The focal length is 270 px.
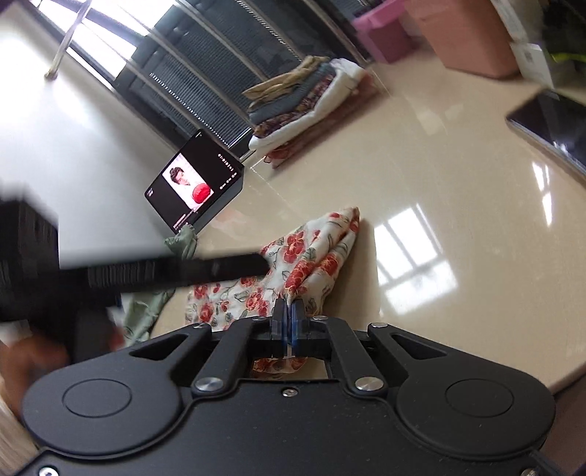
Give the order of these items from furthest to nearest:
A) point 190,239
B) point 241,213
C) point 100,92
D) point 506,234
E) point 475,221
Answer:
1. point 100,92
2. point 190,239
3. point 241,213
4. point 475,221
5. point 506,234

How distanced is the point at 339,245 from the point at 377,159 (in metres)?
0.145

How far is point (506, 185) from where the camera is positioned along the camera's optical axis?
0.152 metres

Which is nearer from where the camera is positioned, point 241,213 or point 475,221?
point 475,221

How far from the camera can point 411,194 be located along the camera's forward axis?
225 millimetres

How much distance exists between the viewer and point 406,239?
0.655 feet

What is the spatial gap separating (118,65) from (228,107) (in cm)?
50.7

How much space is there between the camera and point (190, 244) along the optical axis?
59.7 cm

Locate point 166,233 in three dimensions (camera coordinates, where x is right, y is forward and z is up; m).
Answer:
(-0.404, 0.836, 0.016)

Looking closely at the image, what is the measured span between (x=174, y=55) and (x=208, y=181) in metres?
0.425

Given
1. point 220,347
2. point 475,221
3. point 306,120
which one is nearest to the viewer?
point 220,347

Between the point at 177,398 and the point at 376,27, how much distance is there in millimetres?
657

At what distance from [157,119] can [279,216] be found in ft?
2.544

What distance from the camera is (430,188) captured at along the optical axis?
0.212m

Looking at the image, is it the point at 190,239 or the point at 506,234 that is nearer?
the point at 506,234

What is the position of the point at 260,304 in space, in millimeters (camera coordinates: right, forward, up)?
(-27, 253, -63)

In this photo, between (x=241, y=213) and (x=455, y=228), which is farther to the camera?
(x=241, y=213)

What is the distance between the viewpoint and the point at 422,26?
282 millimetres

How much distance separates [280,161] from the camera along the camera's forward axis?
0.541m

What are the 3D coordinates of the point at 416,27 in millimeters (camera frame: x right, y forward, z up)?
(267, 394, 442)

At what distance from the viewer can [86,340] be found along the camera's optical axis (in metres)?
0.122

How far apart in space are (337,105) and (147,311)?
1.792 feet

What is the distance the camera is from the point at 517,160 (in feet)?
0.501
